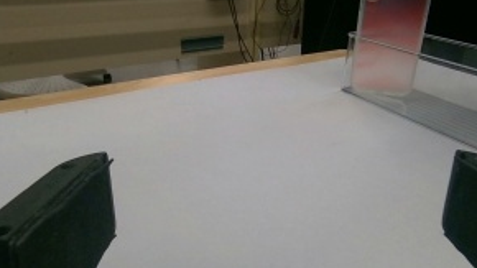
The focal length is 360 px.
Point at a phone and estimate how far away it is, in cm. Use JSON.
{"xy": [387, 41], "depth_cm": 41.8}
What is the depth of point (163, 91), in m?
0.44
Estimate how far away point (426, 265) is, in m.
0.21
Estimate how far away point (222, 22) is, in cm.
155.9
